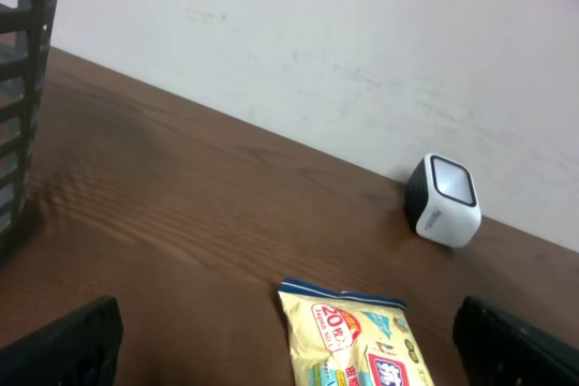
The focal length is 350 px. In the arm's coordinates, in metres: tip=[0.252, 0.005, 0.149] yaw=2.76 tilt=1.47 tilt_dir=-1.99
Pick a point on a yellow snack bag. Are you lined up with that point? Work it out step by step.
Yellow snack bag: pixel (353, 343)
Where the gripper would land, going straight down: below the image
Error right in the image ≈ 0.106 m
Error up in the image ≈ 0.096 m
Image right, in the arm's axes = (cos(yaw), sin(yaw)) = (cos(2.76), sin(2.76)) = (-0.928, 0.372)
Image up, in the arm's axes = (-sin(yaw), cos(yaw)) = (-0.372, -0.928)
Move = error right × image right + error up × image up = 0.106 × (-0.928, 0.372) + 0.096 × (-0.372, -0.928) = (-0.134, -0.050) m
New position = tip + move = (0.252, 0.005) + (-0.134, -0.050) = (0.118, -0.045) m
Distance to move = √((-0.134)² + (-0.050)²) = 0.143 m
Lined up (within 0.02 m)? 0.143 ≥ 0.02, so no
